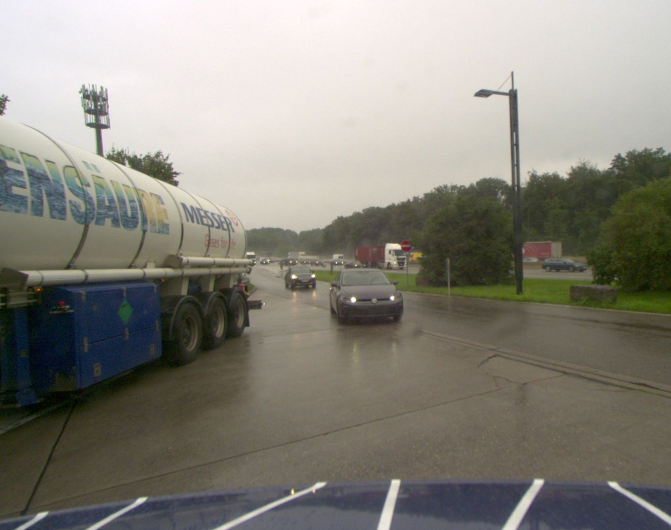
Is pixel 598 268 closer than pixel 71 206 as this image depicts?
No

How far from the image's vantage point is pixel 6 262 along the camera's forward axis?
4.47 m

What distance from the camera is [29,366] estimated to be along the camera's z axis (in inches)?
193

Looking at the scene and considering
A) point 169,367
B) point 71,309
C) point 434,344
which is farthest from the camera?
point 434,344

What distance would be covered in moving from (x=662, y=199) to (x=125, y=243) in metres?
15.8

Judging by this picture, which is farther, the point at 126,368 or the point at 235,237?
the point at 235,237

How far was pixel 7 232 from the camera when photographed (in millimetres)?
4403

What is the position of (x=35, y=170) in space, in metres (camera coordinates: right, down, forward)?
(-3.03, -0.97, 4.91)

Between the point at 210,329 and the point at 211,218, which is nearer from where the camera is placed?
the point at 210,329

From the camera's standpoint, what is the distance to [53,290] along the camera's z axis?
4.94 metres

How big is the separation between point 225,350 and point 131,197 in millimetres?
3820

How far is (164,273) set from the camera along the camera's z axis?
7.51 metres

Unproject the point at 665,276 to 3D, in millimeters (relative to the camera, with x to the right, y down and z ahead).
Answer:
(11068, 399, 12638)

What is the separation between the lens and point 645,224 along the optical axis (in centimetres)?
1346

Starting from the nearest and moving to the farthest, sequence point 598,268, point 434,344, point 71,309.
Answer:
point 71,309
point 434,344
point 598,268

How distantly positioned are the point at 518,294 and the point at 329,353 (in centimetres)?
1165

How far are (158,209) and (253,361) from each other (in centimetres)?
303

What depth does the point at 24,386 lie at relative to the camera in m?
4.90

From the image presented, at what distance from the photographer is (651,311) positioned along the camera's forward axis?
10234mm

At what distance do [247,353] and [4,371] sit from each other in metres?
4.53

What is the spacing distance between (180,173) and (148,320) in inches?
981

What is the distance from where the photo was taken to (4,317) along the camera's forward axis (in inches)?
185

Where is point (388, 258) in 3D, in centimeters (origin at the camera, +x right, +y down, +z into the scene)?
(862, -99, 6414)
